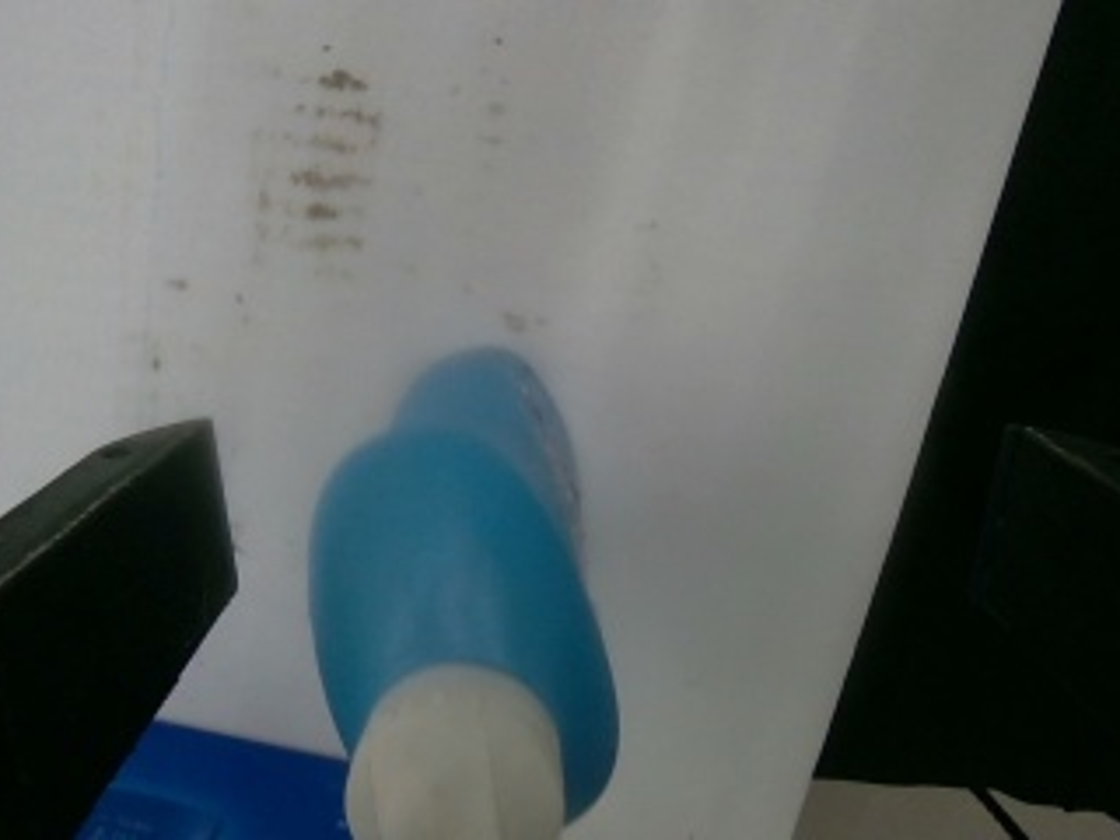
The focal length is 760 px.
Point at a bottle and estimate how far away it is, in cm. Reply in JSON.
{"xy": [467, 673], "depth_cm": 11.9}
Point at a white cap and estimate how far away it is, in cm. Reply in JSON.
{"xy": [456, 764], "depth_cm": 11.0}
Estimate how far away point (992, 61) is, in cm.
26.3
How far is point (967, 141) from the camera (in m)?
0.269
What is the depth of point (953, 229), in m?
0.275
